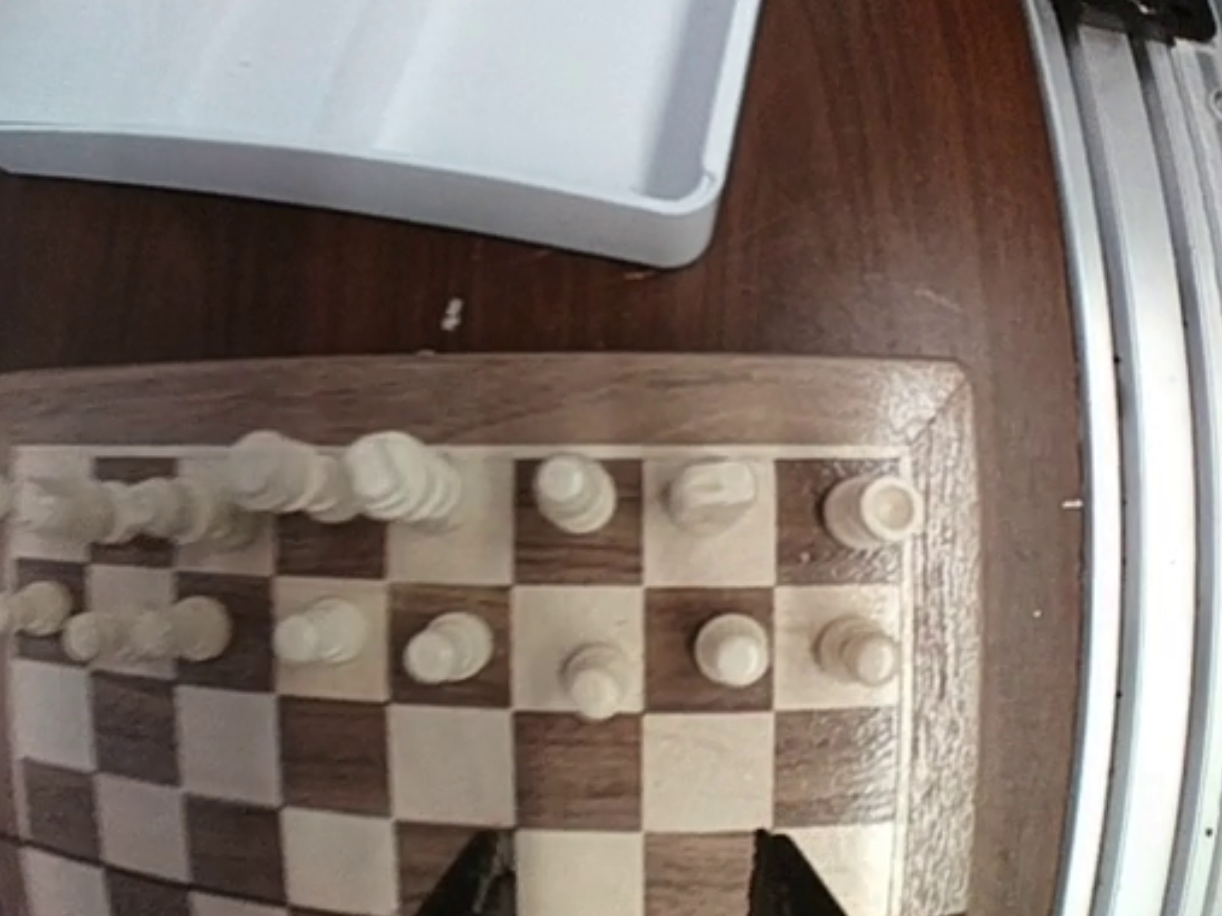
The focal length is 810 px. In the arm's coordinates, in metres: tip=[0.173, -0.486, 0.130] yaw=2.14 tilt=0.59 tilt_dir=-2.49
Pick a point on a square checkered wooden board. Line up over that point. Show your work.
Square checkered wooden board: pixel (225, 830)
Spot straight below the gripper: (654, 740)
Offset right in the picture ≈ -0.111 m
Offset up in the picture ≈ -0.033 m
Picture right, in the arm's axes = (cos(yaw), sin(yaw)) = (cos(2.14), sin(2.14)) = (-0.539, 0.842)
Picture up, in the arm's axes = (-sin(yaw), cos(yaw)) = (-0.842, -0.539)
Move = offset right * picture right + offset up * picture up = -0.111 * (-0.539, 0.842) + (-0.033) * (-0.842, -0.539) = (0.088, -0.076) m
Goal = tip + move = (0.173, -0.486) + (0.088, -0.076) = (0.261, -0.562) m
Distance to move = sqrt(0.088^2 + (-0.076)^2) = 0.116 m
Lined up before moving (within 0.02 m)? 0.116 >= 0.02, so no
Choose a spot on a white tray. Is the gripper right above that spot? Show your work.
White tray: pixel (476, 39)
Spot straight below the gripper: (654, 740)
Offset right in the picture ≈ -0.055 m
Offset up in the picture ≈ 0.199 m
Picture right, in the arm's axes = (cos(yaw), sin(yaw)) = (cos(2.14), sin(2.14)) = (-0.539, 0.842)
Picture up, in the arm's axes = (-sin(yaw), cos(yaw)) = (-0.842, -0.539)
Move = offset right * picture right + offset up * picture up = -0.055 * (-0.539, 0.842) + 0.199 * (-0.842, -0.539) = (-0.138, -0.154) m
Goal = tip + move = (0.173, -0.486) + (-0.138, -0.154) = (0.035, -0.640) m
Distance to move = sqrt((-0.138)^2 + (-0.154)^2) = 0.207 m
Lined up (within 0.02 m)? 0.207 >= 0.02, so no
